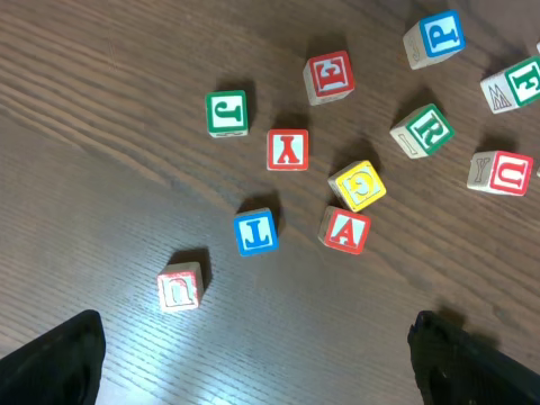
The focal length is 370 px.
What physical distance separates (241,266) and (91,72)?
0.203 metres

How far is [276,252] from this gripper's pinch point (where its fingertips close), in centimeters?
21.7

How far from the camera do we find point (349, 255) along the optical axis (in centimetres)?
31.5

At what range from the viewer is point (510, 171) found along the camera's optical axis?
0.286 metres

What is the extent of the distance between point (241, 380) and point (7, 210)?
0.248 m

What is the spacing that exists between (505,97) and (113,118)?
31.4cm

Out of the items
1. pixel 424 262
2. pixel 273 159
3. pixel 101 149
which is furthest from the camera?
pixel 424 262

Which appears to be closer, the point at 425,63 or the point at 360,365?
the point at 425,63

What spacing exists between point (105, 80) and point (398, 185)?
0.260 meters

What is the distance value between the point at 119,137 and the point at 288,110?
0.466ft

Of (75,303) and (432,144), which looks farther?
(75,303)

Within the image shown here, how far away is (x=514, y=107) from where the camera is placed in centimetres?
28.7

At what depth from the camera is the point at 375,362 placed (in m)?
0.324

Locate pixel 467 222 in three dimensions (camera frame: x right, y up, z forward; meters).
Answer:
(0.169, -0.017, 0.319)

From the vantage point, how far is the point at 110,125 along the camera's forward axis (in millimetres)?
297

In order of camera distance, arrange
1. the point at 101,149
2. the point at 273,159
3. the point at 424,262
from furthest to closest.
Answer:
the point at 424,262
the point at 101,149
the point at 273,159

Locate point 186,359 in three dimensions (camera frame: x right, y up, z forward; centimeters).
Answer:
(-7.3, -13.7, 31.4)

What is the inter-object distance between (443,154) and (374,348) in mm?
177

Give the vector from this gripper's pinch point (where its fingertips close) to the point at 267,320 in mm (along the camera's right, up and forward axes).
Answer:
(2, -68, 221)

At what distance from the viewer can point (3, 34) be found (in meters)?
0.288

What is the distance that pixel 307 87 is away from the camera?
0.973 ft

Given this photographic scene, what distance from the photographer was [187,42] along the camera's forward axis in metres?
0.296

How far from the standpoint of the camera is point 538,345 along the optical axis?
0.330 m

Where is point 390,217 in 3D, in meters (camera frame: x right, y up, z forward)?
(0.102, -0.013, 0.315)

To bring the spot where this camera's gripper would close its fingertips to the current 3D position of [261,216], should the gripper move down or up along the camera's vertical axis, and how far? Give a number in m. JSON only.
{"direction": "up", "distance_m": 0.023}

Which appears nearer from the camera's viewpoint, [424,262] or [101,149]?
[101,149]

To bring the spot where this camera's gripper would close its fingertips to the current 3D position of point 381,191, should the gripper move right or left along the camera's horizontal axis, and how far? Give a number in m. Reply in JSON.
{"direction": "right", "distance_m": 0.090}
